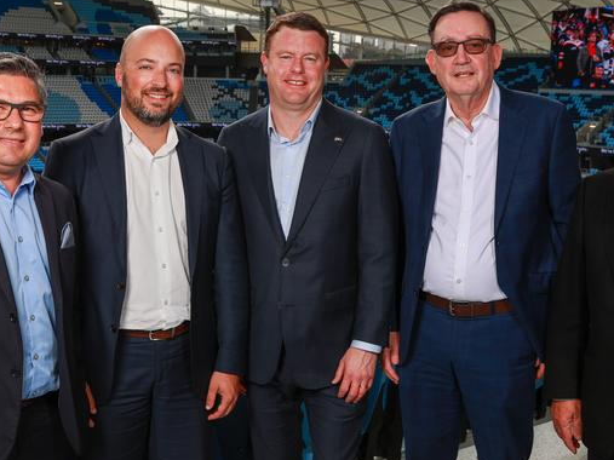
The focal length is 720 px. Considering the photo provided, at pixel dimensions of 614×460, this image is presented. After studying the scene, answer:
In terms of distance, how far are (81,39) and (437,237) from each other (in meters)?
31.5

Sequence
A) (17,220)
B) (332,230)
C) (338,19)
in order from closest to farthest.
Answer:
(17,220) < (332,230) < (338,19)

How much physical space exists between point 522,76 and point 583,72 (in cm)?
592

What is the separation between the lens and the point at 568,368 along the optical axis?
99.3 inches

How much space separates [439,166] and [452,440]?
1.09 metres

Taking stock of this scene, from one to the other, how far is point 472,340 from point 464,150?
0.73m

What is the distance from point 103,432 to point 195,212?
2.71 ft

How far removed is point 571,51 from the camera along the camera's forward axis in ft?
81.8

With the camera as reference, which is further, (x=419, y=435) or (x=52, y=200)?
(x=419, y=435)

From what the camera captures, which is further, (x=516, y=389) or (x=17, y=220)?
(x=516, y=389)

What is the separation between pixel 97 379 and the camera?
8.10 ft

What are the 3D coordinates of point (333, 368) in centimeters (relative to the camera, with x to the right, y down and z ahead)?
(10, 51, 265)

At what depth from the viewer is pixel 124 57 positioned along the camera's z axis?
2.61m

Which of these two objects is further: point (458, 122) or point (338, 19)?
point (338, 19)

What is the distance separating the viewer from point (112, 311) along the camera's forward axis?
248 cm

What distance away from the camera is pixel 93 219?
2482mm

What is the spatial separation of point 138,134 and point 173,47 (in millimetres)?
340

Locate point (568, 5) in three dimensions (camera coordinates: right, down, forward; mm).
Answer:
(10388, -8922, 28110)

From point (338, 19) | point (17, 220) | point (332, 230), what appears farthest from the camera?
point (338, 19)

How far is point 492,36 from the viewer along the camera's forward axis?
2.78m

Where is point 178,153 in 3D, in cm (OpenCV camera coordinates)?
(-47, -28, 264)

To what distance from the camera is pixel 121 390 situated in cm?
251

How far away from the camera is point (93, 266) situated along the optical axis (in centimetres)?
248
